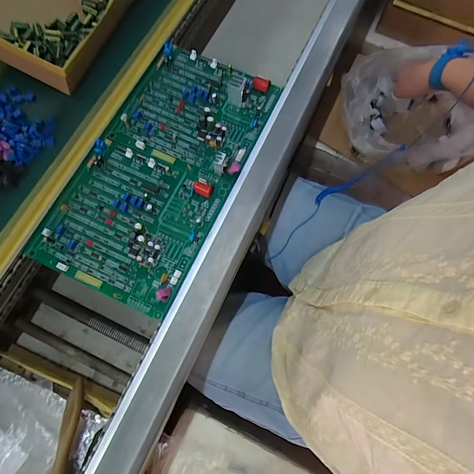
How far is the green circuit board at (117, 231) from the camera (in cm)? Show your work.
Edge pixels: (206, 156), (129, 305)
Real span ≈ 20.8 cm
Span in pixels = √((206 − 129)² + (305 − 156)²) = 168 px
Focal length ≈ 320 px
Depth = focal length × real span ÷ span in pixels = 320 × 20.8 ÷ 168 = 39.6 cm
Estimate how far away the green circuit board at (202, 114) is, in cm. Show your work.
Edge pixels: (135, 89), (256, 140)
Real span ≈ 17.9 cm
Span in pixels = √((256 − 135)² + (140 − 89)²) = 131 px
Depth = focal length × real span ÷ span in pixels = 320 × 17.9 ÷ 131 = 43.7 cm
